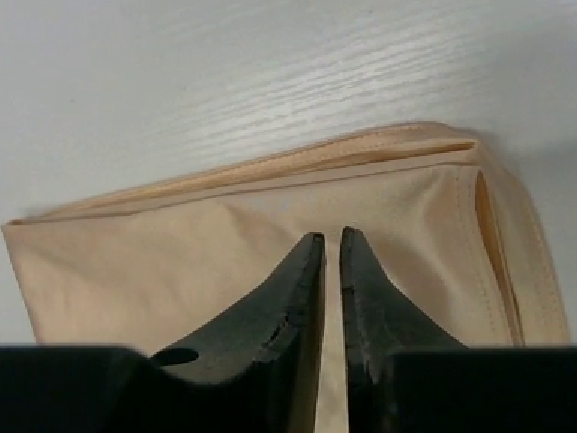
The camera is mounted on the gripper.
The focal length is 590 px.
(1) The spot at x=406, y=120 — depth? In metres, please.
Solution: Around 0.215 metres.
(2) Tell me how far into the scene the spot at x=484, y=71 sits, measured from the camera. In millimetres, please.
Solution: Around 198 millimetres.
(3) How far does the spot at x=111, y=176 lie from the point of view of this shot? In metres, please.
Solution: Around 0.283 metres.
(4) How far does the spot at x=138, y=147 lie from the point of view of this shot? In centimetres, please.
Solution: Around 27.2 centimetres.
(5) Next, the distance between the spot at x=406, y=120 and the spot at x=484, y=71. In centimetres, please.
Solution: Around 3.4 centimetres.
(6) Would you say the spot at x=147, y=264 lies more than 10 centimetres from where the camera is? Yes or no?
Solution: Yes.
